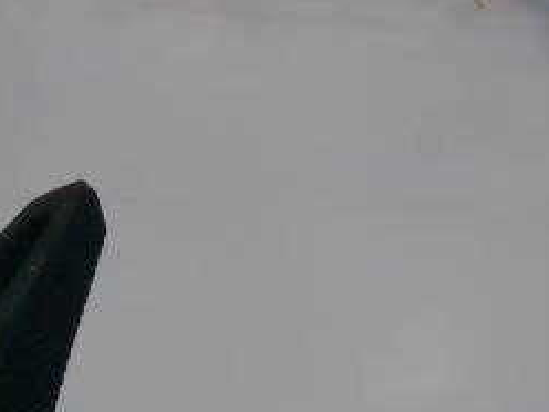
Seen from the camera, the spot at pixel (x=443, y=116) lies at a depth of 39 centimeters.
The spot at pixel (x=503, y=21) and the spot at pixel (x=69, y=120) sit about 29 centimeters from each other.
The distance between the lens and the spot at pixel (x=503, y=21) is 48 centimeters.
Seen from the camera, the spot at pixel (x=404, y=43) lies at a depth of 45 centimeters.
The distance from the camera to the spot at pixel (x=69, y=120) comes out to 39 centimeters.
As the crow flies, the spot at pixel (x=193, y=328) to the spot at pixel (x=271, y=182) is 9 centimeters.
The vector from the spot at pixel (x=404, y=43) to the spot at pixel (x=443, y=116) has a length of 8 centimeters.
